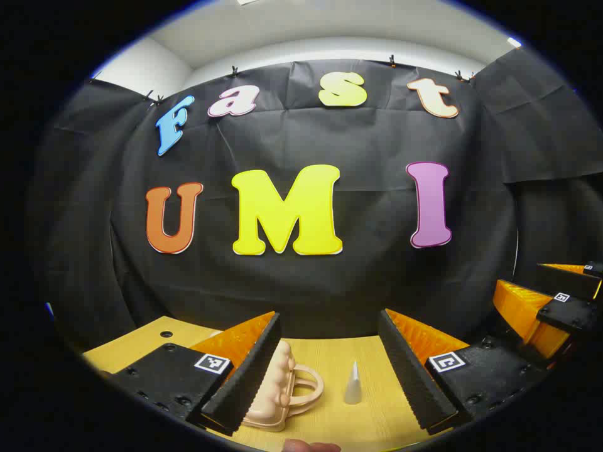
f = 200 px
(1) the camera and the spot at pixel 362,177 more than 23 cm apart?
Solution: yes
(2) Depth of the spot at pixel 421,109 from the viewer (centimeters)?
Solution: Looks like 50.1 cm.
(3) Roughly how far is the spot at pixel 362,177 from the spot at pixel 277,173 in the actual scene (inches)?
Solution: It comes to 9.6 in.
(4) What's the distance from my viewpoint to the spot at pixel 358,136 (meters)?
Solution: Somewhere near 0.529 m.
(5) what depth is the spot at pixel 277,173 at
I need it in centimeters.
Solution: Estimated at 56.0 cm.
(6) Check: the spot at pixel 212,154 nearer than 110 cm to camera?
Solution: yes
